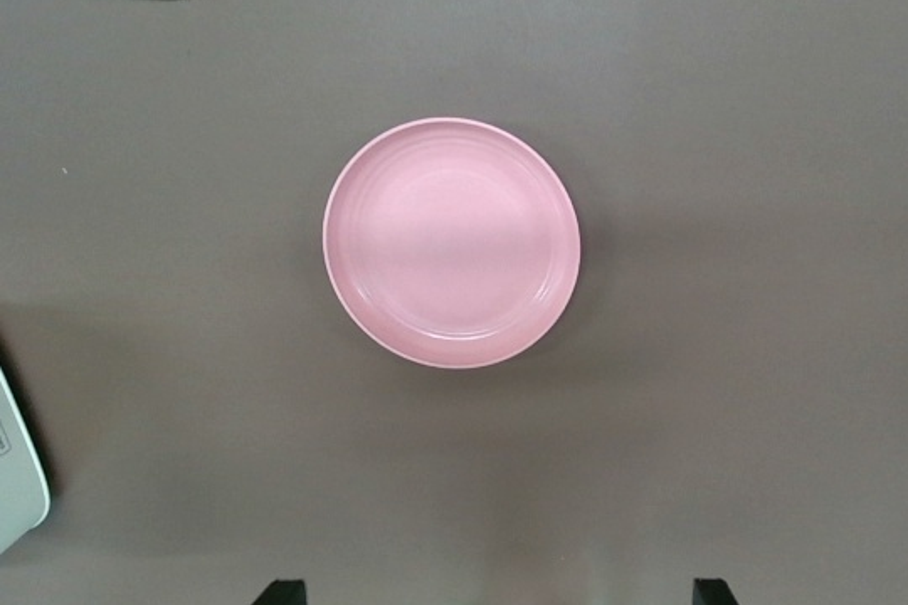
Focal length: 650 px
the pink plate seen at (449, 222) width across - 19.8 centimeters
